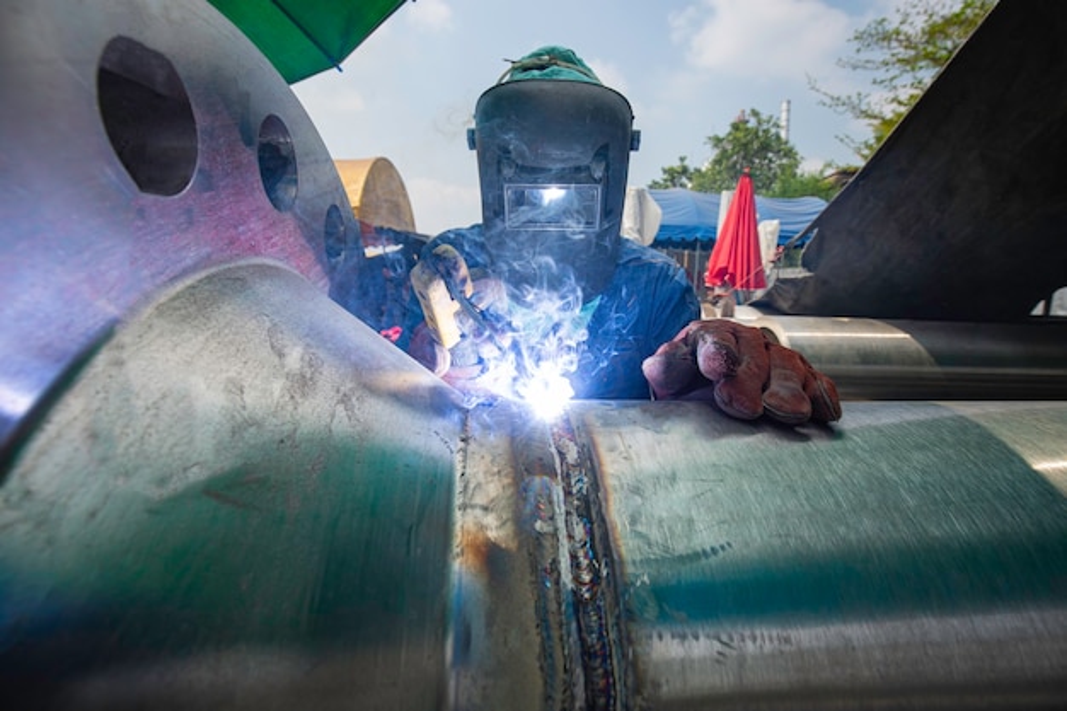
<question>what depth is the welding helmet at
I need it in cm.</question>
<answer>78.2 cm</answer>
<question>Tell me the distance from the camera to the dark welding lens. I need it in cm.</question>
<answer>83.4 cm</answer>
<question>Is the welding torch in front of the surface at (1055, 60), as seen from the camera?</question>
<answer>no</answer>
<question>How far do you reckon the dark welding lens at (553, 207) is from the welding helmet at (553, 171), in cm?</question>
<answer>6.2 cm</answer>
